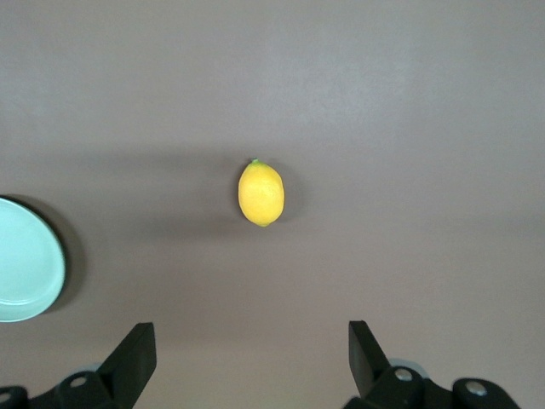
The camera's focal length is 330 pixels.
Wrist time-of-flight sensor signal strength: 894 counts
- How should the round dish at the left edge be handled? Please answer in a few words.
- Grip the rim gently, keeping it level.
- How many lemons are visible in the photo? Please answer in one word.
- One
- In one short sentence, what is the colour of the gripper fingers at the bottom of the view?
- The gripper fingers are black.
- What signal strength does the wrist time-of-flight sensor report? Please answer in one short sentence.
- The sensor reports a signal strength of 894 counts.
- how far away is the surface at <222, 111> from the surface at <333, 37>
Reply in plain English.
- Taking depth into account, the surface at <333, 37> and the surface at <222, 111> are 175 mm apart.
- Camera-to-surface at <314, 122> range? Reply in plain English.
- The range from the camera to the surface at <314, 122> is 455 mm.
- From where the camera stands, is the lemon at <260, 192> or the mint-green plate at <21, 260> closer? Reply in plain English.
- Comparing the lemon at <260, 192> with the mint-green plate at <21, 260>, the nearer to the camera is the lemon.
